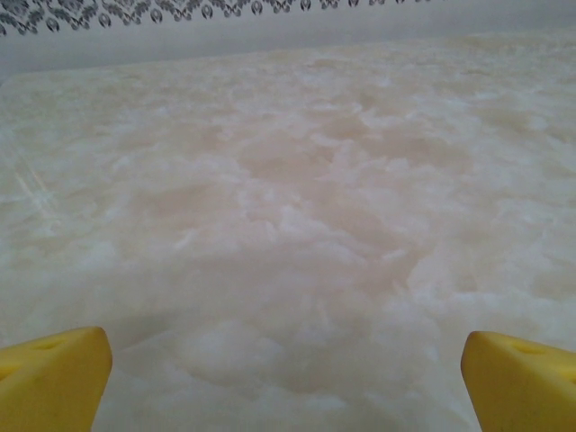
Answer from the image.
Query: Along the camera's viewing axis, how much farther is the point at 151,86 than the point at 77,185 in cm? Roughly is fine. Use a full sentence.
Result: Subtracting the depth of the point at 77,185 from that of the point at 151,86 gives 12 cm.
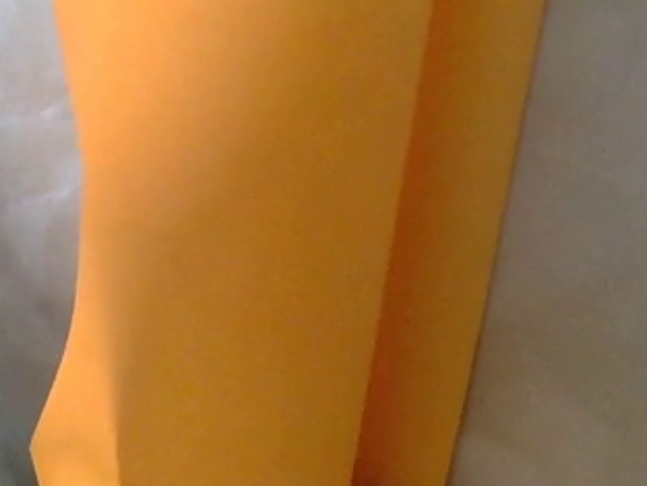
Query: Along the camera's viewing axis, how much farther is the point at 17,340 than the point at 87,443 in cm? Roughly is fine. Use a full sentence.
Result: Subtracting the depth of the point at 87,443 from that of the point at 17,340 gives 3 cm.
